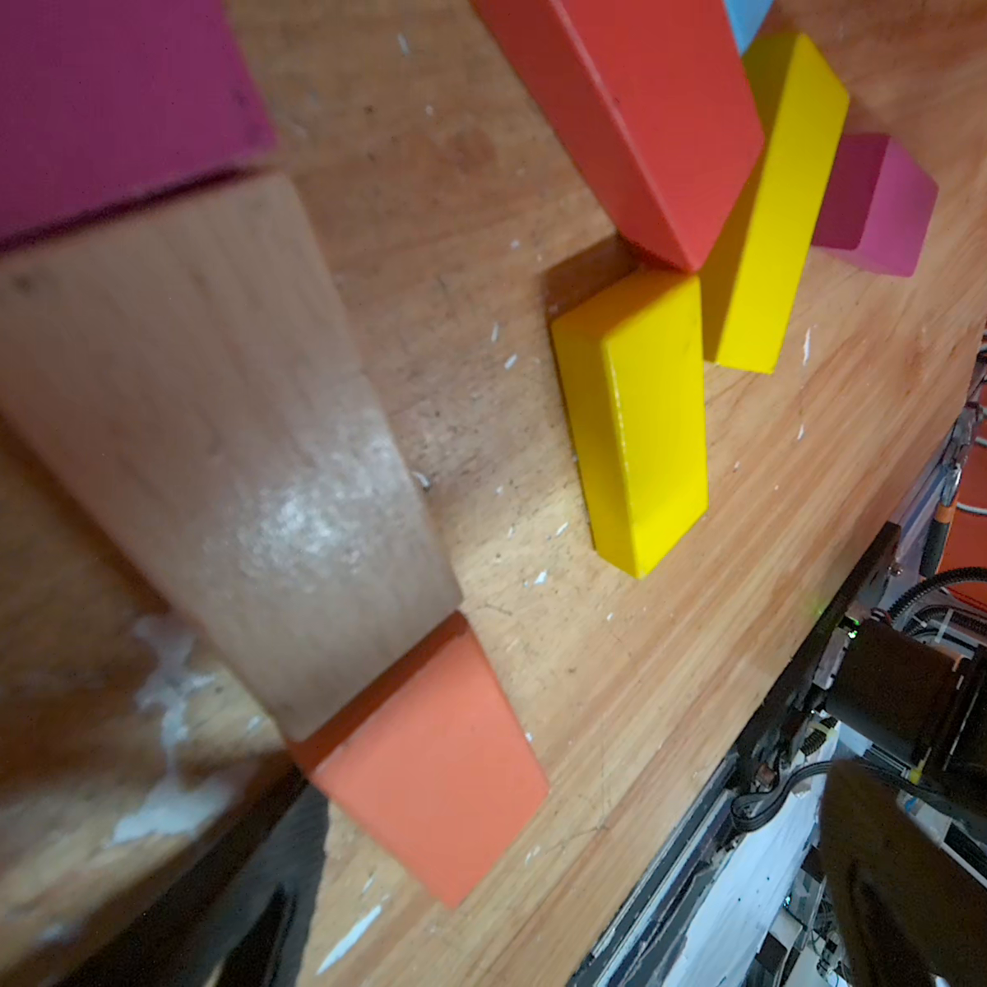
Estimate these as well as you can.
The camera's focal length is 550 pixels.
(1) Distance of the magenta block at (x=878, y=207) relative to the plain pale wood block at (x=154, y=340)? Reply in plain English.
Solution: approx 17cm
(2) The plain pale wood block at (x=154, y=340), length end to end? Reply in plain English.
Solution: Probably 6cm.
(3) Quick one: the magenta block at (x=878, y=207) or the plain pale wood block at (x=154, y=340), which is farther out from the camera? Reply in plain English.
Solution: The magenta block is further away.
